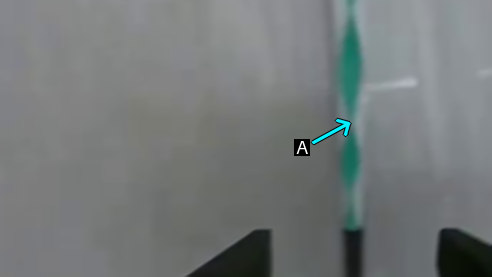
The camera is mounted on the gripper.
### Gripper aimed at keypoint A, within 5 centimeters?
Yes.

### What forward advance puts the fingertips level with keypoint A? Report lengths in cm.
Approx. 3.3 centimeters.

